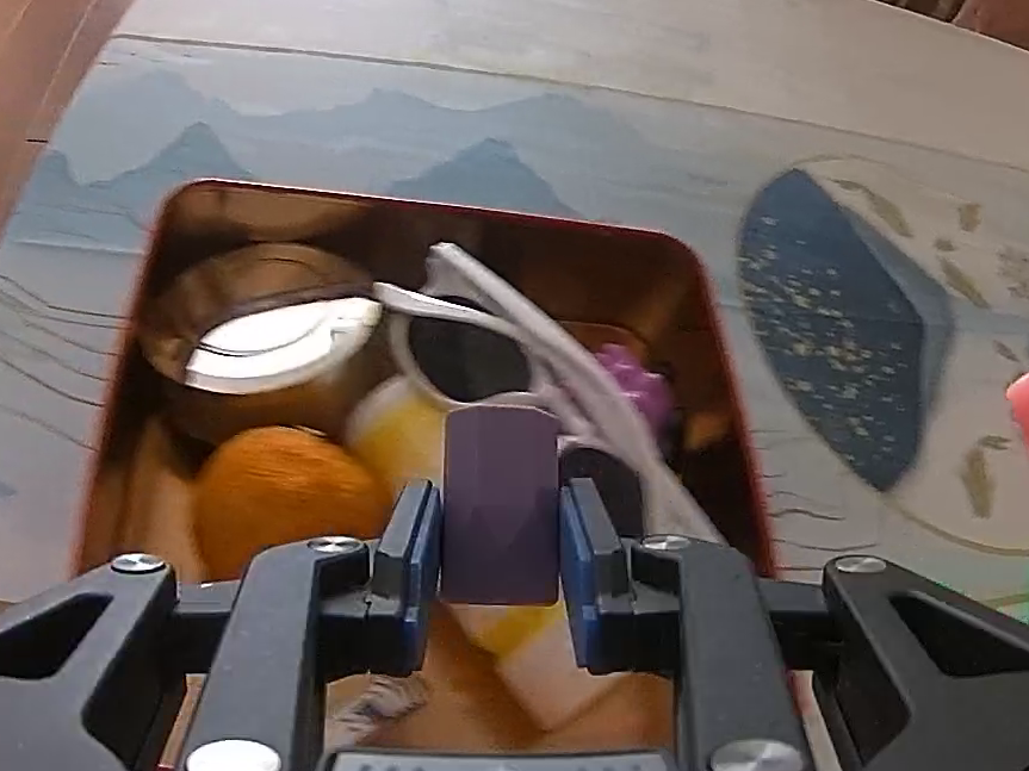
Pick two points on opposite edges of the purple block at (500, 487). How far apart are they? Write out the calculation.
True span ≈ 3.6 cm
Edge pixels: (499, 607), (501, 405)
Span in the image = √((501 − 499)² + (607 − 405)²) = 202 px
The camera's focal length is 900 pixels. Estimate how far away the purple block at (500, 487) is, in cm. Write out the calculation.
Distance from the camera = focal length × true span / span in the image = 900 × 3.6 / 202 = 16.0 cm
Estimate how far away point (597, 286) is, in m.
0.323
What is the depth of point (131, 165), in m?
0.358
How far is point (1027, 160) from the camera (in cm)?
53.7
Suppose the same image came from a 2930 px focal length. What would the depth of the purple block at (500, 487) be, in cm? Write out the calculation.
Distance from the camera = focal length × true span / span in the image = 2930 × 3.6 / 202 = 52.2 cm
